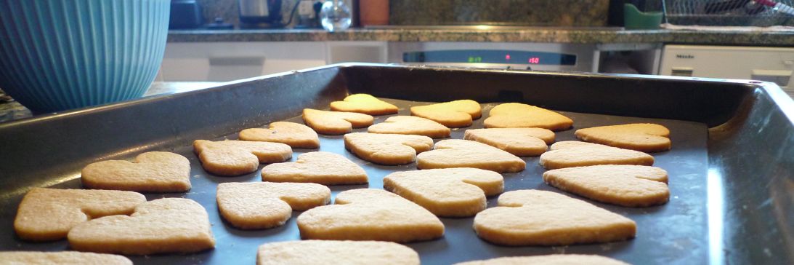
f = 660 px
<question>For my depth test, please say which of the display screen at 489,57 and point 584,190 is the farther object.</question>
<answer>The display screen at 489,57.</answer>
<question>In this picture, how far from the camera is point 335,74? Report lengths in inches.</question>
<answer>50.3 in.</answer>
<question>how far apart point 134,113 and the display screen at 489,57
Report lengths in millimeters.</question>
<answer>1161 mm.</answer>
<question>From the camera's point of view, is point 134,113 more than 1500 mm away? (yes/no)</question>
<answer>No.</answer>
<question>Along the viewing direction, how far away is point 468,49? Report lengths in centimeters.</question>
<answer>187.8 cm.</answer>
